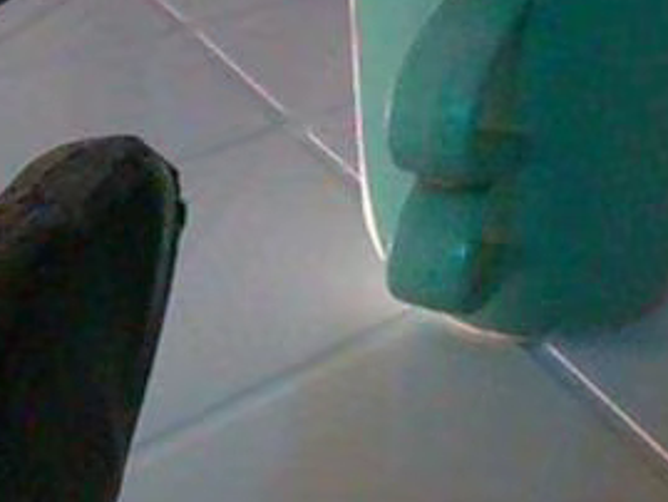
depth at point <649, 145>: 0.19 m
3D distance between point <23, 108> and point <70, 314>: 0.30 m
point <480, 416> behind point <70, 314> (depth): 0.13 m
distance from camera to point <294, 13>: 0.42 m
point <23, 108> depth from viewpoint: 0.35 m
